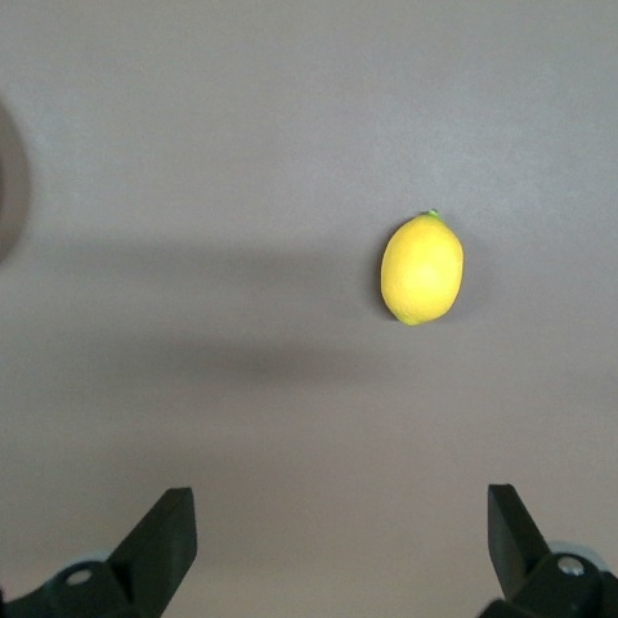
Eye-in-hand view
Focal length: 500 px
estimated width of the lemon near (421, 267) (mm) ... 73
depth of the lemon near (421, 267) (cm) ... 37.4
